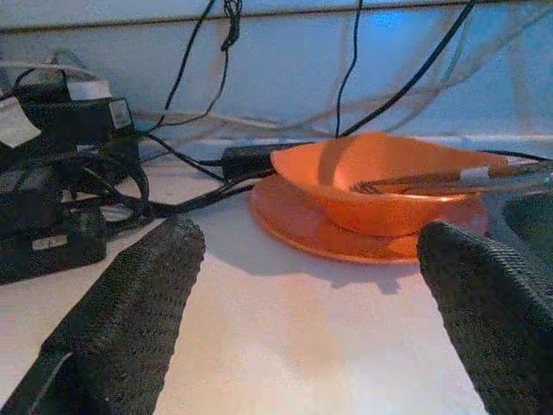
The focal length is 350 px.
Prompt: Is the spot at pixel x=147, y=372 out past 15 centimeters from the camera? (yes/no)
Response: no

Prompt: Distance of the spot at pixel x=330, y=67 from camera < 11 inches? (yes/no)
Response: no

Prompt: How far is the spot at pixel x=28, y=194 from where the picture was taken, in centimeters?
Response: 26 centimeters

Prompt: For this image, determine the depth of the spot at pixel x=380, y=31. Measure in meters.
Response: 0.43 meters

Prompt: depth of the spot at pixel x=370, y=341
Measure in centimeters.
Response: 21 centimeters

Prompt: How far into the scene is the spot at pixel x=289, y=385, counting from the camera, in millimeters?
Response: 185 millimeters

